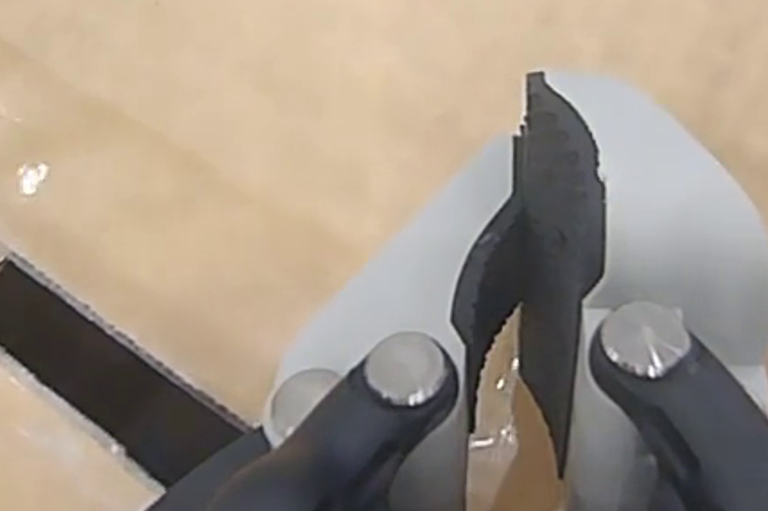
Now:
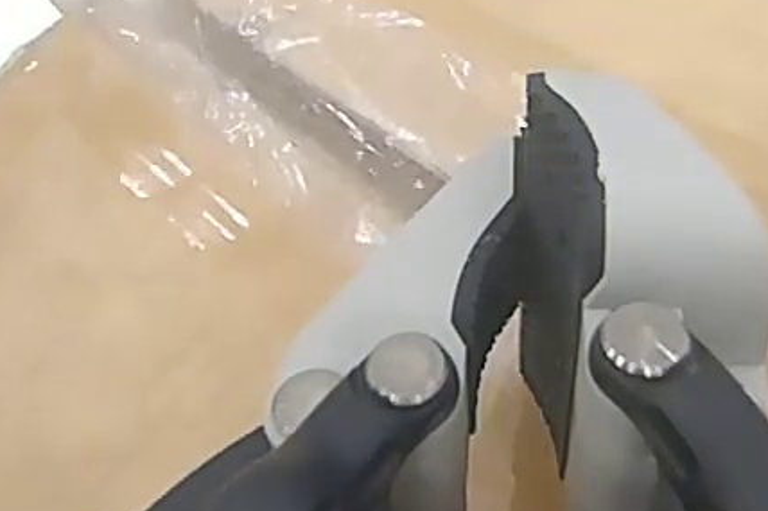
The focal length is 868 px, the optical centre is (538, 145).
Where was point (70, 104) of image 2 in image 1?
out of view
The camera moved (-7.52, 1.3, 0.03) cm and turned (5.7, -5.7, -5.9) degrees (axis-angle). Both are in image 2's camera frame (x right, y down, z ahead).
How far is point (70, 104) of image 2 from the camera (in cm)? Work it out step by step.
Same point in image 1: out of view, so can't triangulate
Estimated depth ≈ 19.6 cm
